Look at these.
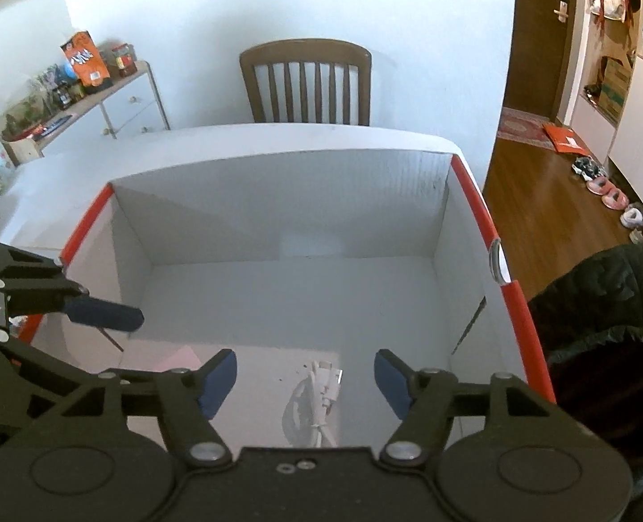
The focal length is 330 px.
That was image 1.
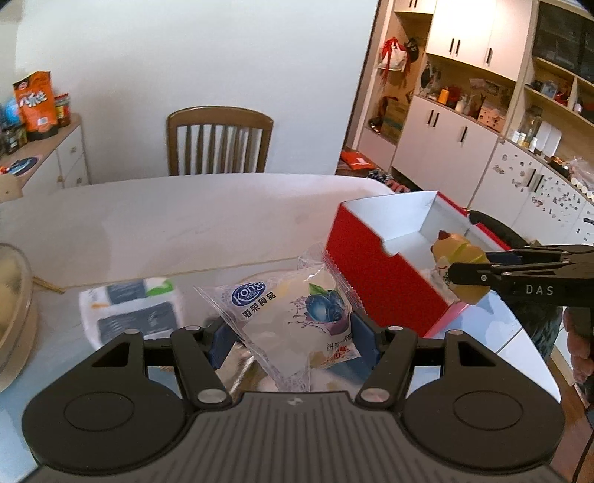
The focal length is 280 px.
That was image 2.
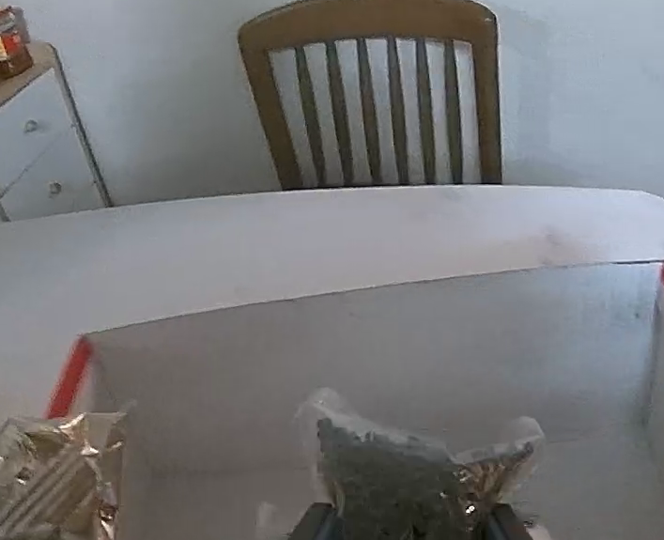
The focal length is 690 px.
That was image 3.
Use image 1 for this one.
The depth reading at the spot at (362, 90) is 919 millimeters.
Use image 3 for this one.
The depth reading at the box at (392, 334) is 317 millimeters.
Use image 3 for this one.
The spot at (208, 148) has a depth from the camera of 1375 millimeters.
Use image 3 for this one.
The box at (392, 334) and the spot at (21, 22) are 1263 millimeters apart.
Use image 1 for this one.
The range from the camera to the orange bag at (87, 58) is 793 millimeters.
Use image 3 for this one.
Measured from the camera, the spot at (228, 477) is 369 millimeters away.
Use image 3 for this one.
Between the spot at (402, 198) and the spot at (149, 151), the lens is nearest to the spot at (402, 198).
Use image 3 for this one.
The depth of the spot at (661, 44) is 1058 millimeters.
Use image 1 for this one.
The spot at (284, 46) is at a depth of 911 millimeters.
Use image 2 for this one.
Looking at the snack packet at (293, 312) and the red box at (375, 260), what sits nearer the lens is the snack packet.
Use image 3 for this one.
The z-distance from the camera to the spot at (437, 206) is 560 millimeters.
